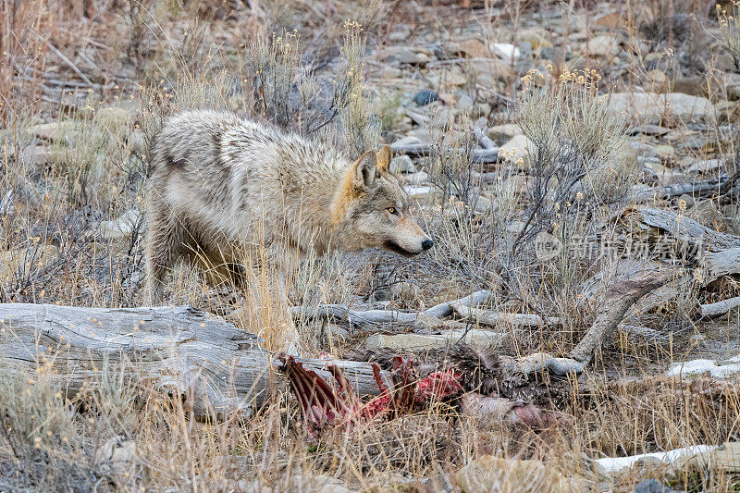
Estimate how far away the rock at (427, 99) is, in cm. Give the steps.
Endpoints: (413, 101), (437, 93)
Real size ~ 36.5 cm
Apparent size = sqrt((437 - 413)**2 + (101 - 93)**2) = 25 px
Focal length ~ 1530 px
Distance = focal length * real size / apparent size = 1530 * 36.5 / 25 = 2233.8 cm
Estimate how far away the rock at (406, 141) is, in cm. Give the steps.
Endpoints: (391, 145), (421, 141)
Real size ~ 38.4 cm
Apparent size = sqrt((421 - 391)**2 + (145 - 141)**2) = 30 px
Distance = focal length * real size / apparent size = 1530 * 38.4 / 30 = 1958.4 cm
